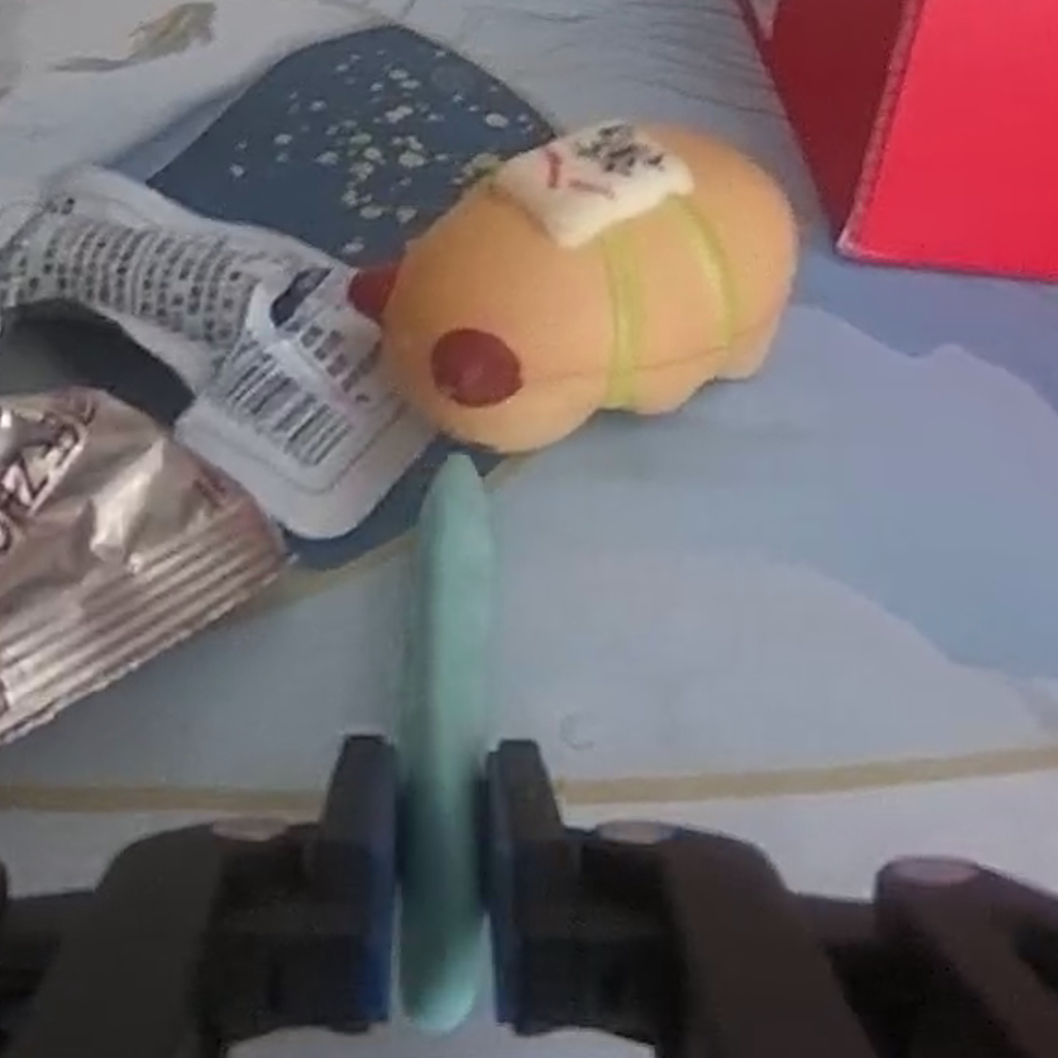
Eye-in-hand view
Prompt: If the photo were flipped vertically, which side would the white printed packet near (246, 313) be on, left or right?
Response: left

Prompt: If the image is given a quarter turn clockwise, would the white printed packet near (246, 313) end up above or below the yellow toy?
Response: above

